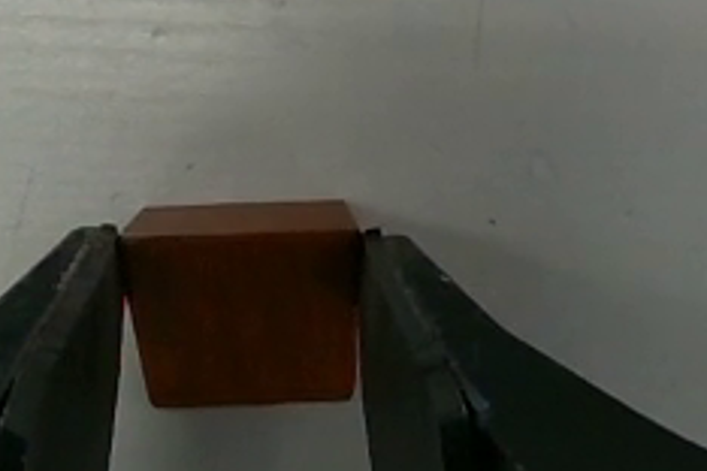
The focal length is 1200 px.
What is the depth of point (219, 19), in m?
0.168
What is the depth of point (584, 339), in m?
0.168
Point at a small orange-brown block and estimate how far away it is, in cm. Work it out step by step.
Position in the image: (237, 288)
Edges: (238, 203), (246, 402)
Apparent span = √((246 − 238)² + (402 − 203)²) = 199 px
True span ≈ 2.7 cm
Distance from the camera = focal length × true span / apparent span = 1200 × 2.7 / 199 = 16.3 cm
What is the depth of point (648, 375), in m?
0.168
